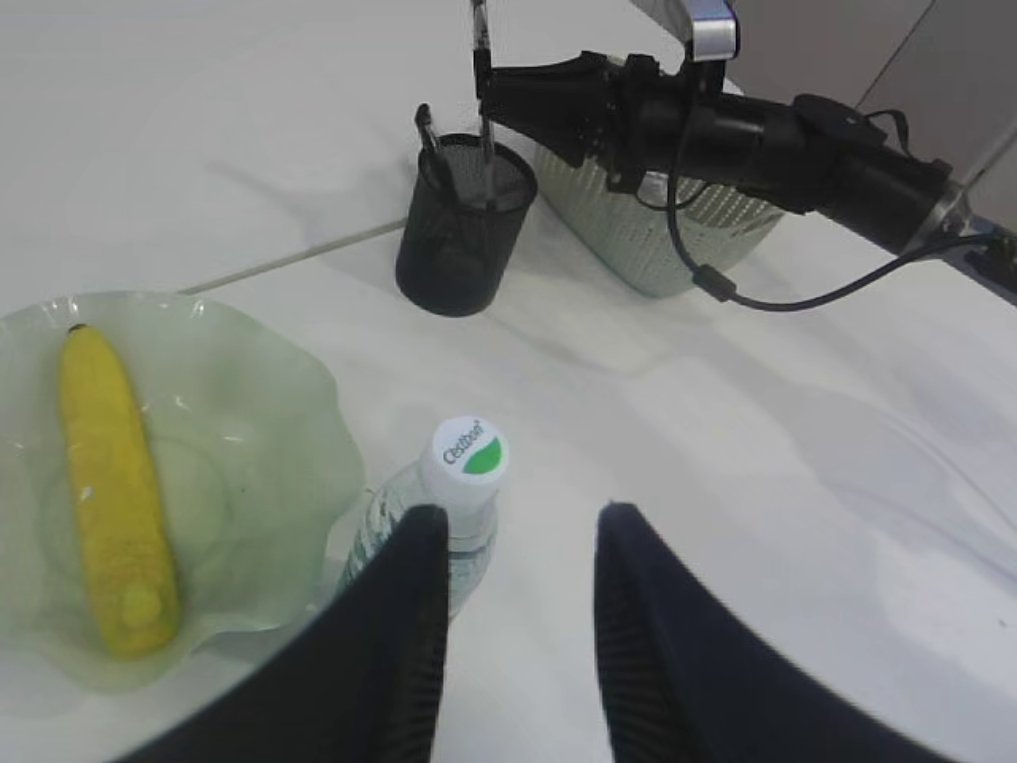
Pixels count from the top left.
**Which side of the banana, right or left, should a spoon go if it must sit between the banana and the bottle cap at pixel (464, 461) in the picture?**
right

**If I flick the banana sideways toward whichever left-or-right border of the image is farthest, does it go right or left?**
right

